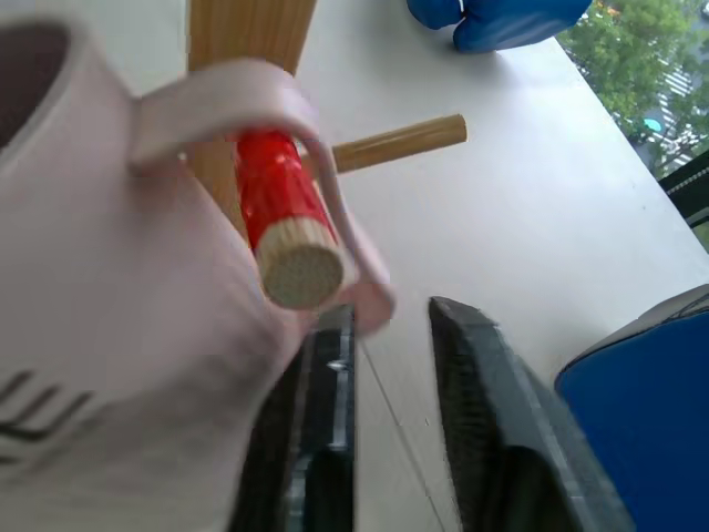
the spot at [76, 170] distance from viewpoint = 6.3 centimetres.
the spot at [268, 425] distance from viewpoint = 6.7 centimetres.
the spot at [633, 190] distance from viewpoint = 46.1 centimetres.
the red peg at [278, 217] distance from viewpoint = 6.5 centimetres.
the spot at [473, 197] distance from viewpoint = 34.0 centimetres.
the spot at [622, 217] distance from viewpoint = 42.4 centimetres.
